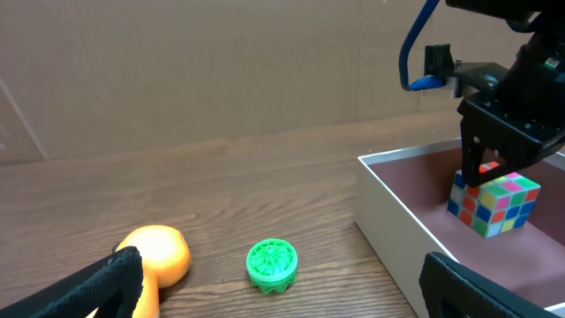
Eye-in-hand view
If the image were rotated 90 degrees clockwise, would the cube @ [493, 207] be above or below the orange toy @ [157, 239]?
below
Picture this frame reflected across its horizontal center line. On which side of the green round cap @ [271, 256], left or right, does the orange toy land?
left
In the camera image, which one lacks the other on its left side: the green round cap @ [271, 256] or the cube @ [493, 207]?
the green round cap
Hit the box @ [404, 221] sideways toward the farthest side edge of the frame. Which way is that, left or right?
left
